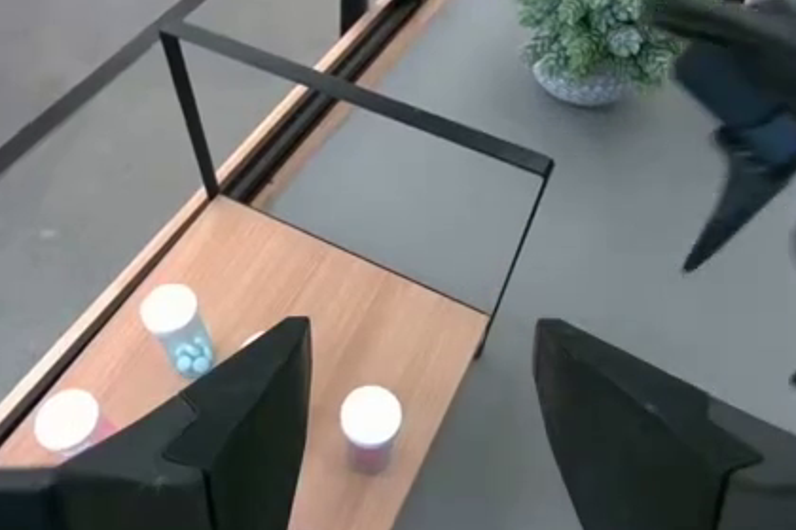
From the camera's view, the pale patterned pot near (594, 91) is located, with respect to the hand, on the right.
The side of the image the round white cap near (67, 417) must move toward to reach the pale patterned pot near (594, 91) is the right.
Considering only the image's vertical axis, the way the pale patterned pot near (594, 91) lies from the round white cap near (67, 417) is up.
the depth move for the pale patterned pot near (594, 91) to reach the round white cap near (67, 417), relative to the camera, is closer
